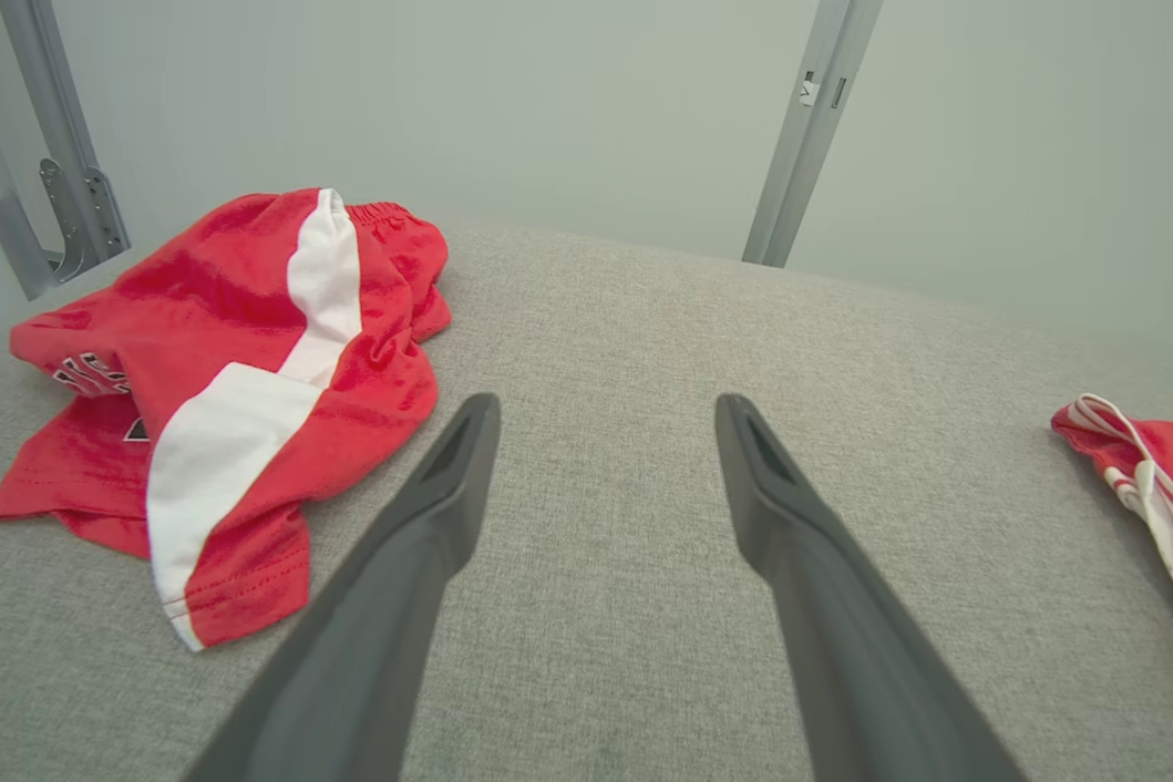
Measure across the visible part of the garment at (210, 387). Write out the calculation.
True size ≈ 17.5 cm
Opposite edges: (108, 545), (336, 194)
Apparent size = √((336 − 108)² + (545 − 194)²) = 419 px
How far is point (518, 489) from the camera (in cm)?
21.7
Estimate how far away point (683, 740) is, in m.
0.160
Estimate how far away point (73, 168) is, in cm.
65.7
